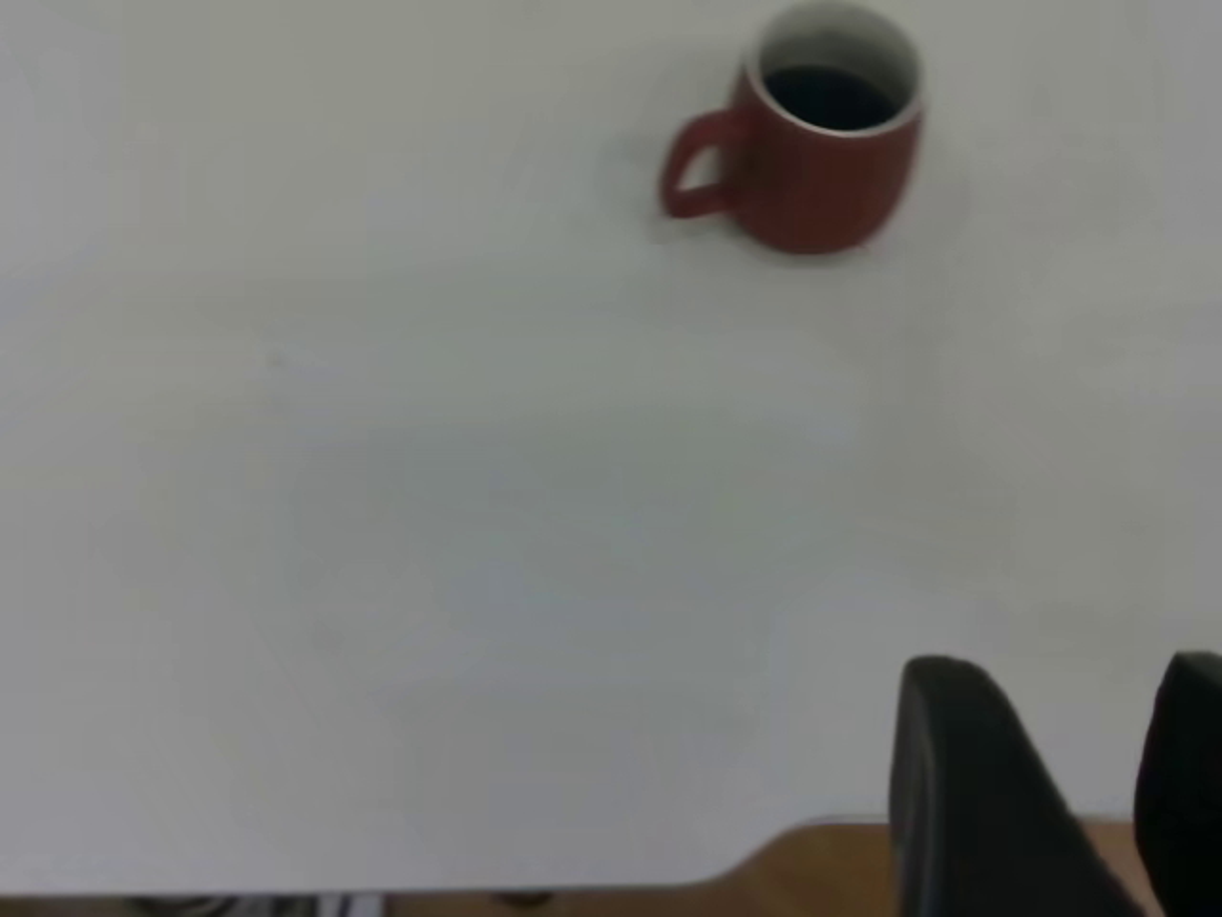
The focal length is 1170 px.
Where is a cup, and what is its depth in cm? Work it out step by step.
Location: (820, 132)
Opposite edges: (729, 99), (915, 159)
Size in the image = √((915 − 729)² + (159 − 99)²) = 195 px
True size ≈ 8.7 cm
Depth = focal length × true size ÷ size in the image = 1170 × 8.7 ÷ 195 = 52.2 cm
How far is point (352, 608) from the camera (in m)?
0.50
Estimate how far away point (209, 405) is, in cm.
54.1
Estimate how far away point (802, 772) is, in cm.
47.2
